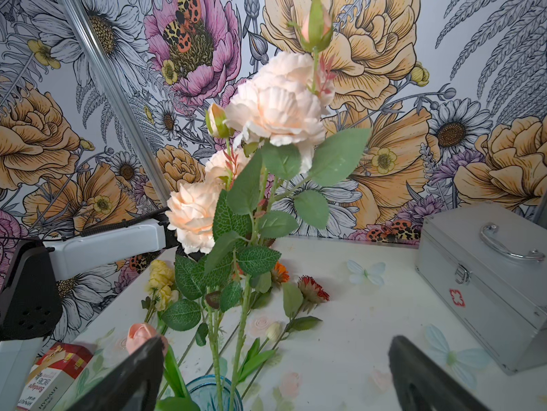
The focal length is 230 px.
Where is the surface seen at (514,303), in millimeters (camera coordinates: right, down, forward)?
(375, 142, 345)

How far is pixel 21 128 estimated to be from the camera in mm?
617

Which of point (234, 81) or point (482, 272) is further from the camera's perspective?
point (234, 81)

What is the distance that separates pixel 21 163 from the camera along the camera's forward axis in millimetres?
617

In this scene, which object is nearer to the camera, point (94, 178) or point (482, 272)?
point (482, 272)

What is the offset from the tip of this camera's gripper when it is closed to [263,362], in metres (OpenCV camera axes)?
(-0.024, 0.256, 0.383)

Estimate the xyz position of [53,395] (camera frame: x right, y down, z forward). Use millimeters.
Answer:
(-493, 396, 501)

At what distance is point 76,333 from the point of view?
700 millimetres

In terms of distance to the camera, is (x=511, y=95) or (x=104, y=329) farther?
(x=104, y=329)

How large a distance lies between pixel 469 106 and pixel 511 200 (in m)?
0.251

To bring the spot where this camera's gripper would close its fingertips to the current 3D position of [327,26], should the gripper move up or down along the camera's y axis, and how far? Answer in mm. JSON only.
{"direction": "up", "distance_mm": 186}

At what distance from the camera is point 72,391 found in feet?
1.694

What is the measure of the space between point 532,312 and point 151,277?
0.805 metres

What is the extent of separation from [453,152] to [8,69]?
1115 millimetres

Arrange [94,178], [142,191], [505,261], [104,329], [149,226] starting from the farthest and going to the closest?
[142,191], [94,178], [104,329], [505,261], [149,226]

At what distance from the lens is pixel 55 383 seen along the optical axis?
50.9 cm

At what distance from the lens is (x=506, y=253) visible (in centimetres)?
39.1

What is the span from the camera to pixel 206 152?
2.728 feet

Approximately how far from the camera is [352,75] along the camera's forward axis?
549mm

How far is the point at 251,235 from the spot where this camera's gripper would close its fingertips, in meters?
0.111

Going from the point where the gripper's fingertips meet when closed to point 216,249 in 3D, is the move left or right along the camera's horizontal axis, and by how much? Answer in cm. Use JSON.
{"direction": "left", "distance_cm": 4.8}

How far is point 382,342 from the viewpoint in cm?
46.6

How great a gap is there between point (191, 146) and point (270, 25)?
44.8cm

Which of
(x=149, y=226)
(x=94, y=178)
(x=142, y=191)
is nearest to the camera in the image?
(x=149, y=226)

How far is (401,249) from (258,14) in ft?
2.234

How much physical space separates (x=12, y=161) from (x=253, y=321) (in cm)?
72.6

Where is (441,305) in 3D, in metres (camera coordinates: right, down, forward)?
(0.379, 0.210, 0.502)
